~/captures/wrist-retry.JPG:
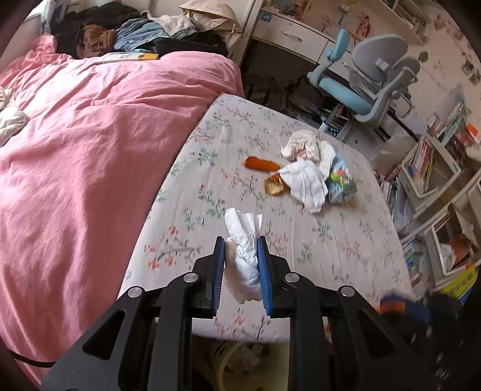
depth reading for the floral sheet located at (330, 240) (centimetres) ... 25.4
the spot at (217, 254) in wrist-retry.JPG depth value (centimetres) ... 9.7
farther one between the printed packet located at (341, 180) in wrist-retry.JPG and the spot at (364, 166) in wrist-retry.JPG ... spot at (364, 166) in wrist-retry.JPG
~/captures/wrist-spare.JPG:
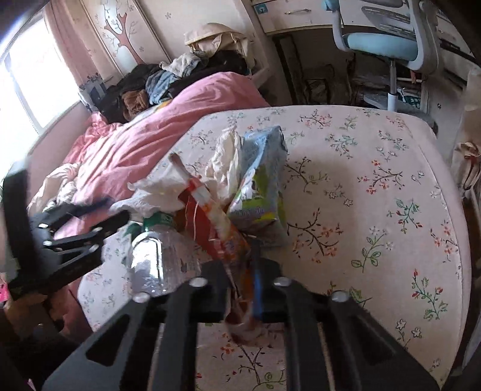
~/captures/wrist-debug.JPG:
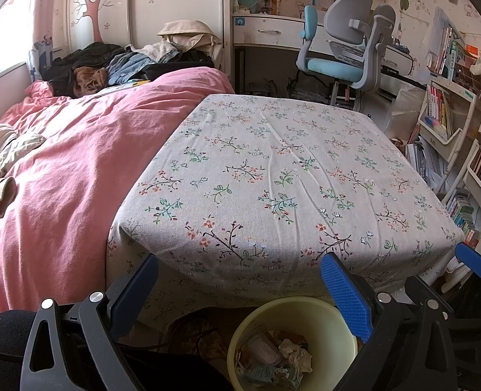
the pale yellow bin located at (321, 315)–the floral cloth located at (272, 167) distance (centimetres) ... 28.7
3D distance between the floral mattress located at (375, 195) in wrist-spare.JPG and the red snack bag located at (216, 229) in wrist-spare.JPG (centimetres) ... 16.2
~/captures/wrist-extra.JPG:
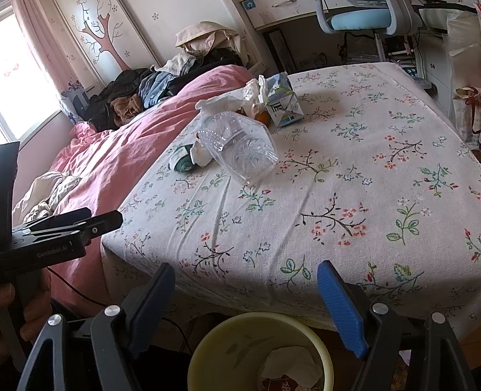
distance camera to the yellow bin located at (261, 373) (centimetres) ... 37.9
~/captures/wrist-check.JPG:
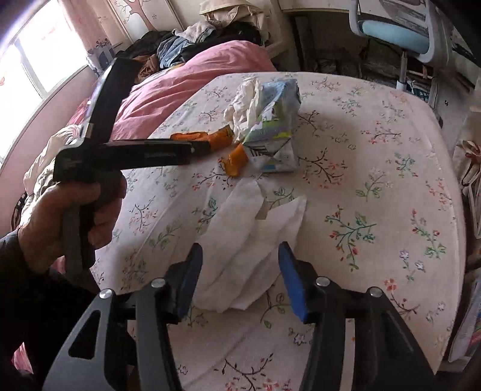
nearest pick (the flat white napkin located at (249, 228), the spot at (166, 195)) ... flat white napkin located at (249, 228)
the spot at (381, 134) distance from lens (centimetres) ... 16.6
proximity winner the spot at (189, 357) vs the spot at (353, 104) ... spot at (189, 357)
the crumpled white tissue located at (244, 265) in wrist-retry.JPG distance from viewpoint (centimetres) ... 10.7
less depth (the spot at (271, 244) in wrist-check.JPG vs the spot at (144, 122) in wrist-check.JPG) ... spot at (271, 244) in wrist-check.JPG
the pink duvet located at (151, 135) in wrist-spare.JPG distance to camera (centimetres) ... 39.4
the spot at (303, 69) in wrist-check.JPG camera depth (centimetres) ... 92.2
